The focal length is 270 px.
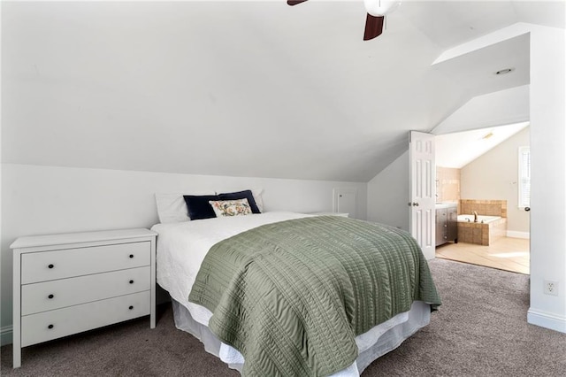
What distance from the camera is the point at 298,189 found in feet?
13.0

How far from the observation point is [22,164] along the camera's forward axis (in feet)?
6.57

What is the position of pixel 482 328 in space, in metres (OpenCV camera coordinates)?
(1.52, 1.07, 2.08)

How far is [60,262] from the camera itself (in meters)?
1.77

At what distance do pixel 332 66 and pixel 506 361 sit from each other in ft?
7.93

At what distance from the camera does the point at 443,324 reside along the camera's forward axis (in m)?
2.14

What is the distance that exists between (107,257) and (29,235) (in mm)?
659

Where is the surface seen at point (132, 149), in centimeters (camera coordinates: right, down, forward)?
(-128, -33, 232)

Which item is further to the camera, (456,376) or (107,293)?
(107,293)

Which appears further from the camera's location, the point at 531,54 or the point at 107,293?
the point at 531,54

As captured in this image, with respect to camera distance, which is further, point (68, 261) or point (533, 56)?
point (533, 56)

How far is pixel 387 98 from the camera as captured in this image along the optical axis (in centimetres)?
301

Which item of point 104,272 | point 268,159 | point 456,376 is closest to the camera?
point 456,376

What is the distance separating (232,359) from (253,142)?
6.75ft

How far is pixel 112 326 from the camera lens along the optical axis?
213 centimetres

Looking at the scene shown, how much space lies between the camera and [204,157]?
2768 mm

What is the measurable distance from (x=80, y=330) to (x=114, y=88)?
164 centimetres

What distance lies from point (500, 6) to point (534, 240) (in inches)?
72.9

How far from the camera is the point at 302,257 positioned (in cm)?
136

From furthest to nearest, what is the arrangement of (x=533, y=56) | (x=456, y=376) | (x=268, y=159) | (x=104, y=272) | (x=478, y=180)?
(x=478, y=180)
(x=268, y=159)
(x=533, y=56)
(x=104, y=272)
(x=456, y=376)

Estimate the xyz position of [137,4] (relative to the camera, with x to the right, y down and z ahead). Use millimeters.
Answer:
(-805, -1016, 1511)

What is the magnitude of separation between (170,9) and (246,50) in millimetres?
558

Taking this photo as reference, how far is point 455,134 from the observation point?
15.6ft
